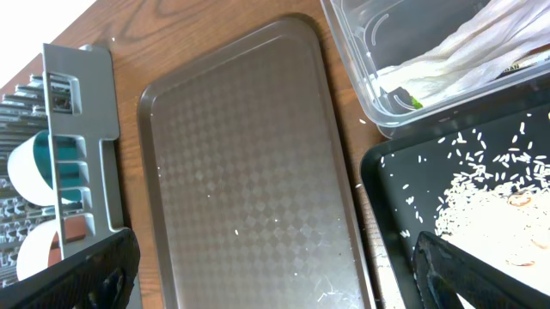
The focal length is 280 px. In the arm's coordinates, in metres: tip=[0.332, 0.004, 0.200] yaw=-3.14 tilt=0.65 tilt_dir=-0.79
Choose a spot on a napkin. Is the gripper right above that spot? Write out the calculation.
Napkin: pixel (464, 55)
Where the gripper would land: (365, 196)
Offset right in the image ≈ 0.073 m
Offset up in the image ≈ 0.113 m
Image right, in the arm's axes = (cos(yaw), sin(yaw)) = (cos(-3.14), sin(-3.14)) = (-1.000, -0.002)
Image up, in the arm's axes = (-sin(yaw), cos(yaw)) = (0.002, -1.000)
Move = offset right * image right + offset up * image up = 0.073 * (-1.000, -0.002) + 0.113 * (0.002, -1.000) = (-0.073, -0.113) m
New position = tip + move = (0.332, 0.004) + (-0.073, -0.113) = (0.259, -0.109) m
Length of the move = sqrt((-0.073)^2 + (-0.113)^2) = 0.135 m
Lined up (within 0.02 m)? 0.135 >= 0.02, so no
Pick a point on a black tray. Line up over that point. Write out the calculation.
Black tray: pixel (391, 193)
Where the gripper would land: (365, 196)
Offset right in the image ≈ 0.018 m
Offset up in the image ≈ 0.000 m
Image right, in the arm's axes = (cos(yaw), sin(yaw)) = (cos(-3.14), sin(-3.14)) = (-1.000, -0.002)
Image up, in the arm's axes = (-sin(yaw), cos(yaw)) = (0.002, -1.000)
Move = offset right * image right + offset up * image up = 0.018 * (-1.000, -0.002) + 0.000 * (0.002, -1.000) = (-0.018, 0.000) m
New position = tip + move = (0.332, 0.004) + (-0.018, 0.000) = (0.314, 0.004) m
Length of the move = sqrt((-0.018)^2 + 0.000^2) = 0.018 m
Lined up before the move (within 0.02 m)? 0.018 < 0.02, so yes
